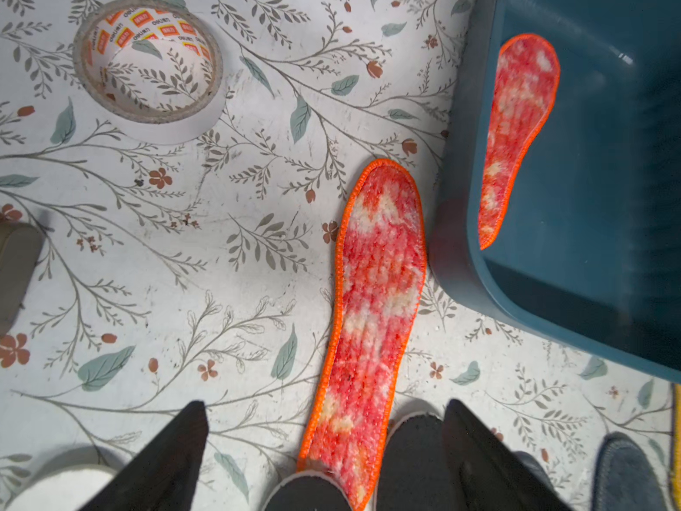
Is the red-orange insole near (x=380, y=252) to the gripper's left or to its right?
Right
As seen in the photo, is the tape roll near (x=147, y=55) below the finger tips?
No
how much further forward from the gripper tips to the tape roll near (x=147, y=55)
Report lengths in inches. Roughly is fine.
8 in
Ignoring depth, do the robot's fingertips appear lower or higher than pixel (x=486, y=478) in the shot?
Higher
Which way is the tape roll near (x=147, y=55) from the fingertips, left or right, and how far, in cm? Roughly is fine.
13 cm left
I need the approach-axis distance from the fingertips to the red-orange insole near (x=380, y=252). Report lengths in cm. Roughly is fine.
14 cm
